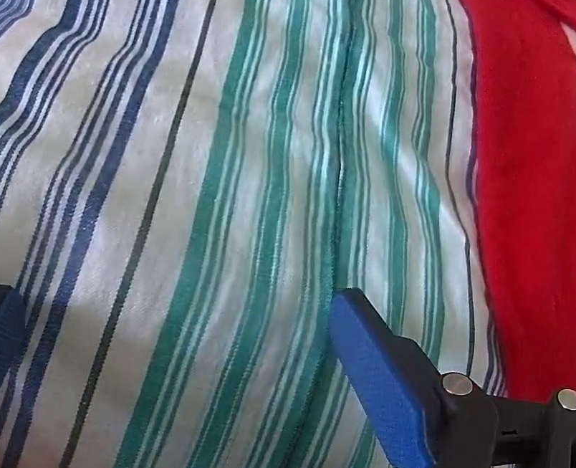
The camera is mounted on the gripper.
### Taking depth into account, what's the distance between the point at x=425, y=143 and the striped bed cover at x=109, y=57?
Measured point to point, the point at x=425, y=143 and the striped bed cover at x=109, y=57 are 0.13 m apart.

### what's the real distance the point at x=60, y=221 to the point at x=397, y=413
The point at x=397, y=413 lies at a distance from the point at x=60, y=221 of about 0.10 m.

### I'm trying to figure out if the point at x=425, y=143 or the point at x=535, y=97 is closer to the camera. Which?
Depth-wise, of the point at x=425, y=143 and the point at x=535, y=97, the nearer is the point at x=425, y=143.

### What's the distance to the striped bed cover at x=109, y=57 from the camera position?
Measured from the camera, the striped bed cover at x=109, y=57 is 0.13 m away.

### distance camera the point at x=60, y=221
The point at x=60, y=221 appears at a camera distance of 0.11 m.

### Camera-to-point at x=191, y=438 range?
From the lens, the point at x=191, y=438 is about 0.11 m away.

